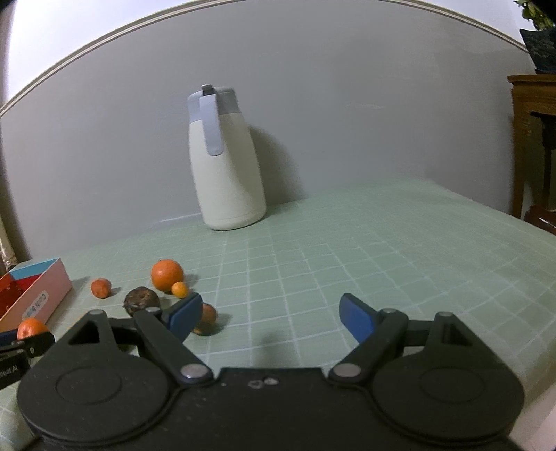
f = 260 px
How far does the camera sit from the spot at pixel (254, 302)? around 26.2 cm
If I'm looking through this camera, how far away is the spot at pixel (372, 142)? around 56.5 cm
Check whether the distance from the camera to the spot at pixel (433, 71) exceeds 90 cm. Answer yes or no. no
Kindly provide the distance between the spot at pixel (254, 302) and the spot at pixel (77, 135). around 65.3 cm
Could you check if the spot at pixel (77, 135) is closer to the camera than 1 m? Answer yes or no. yes
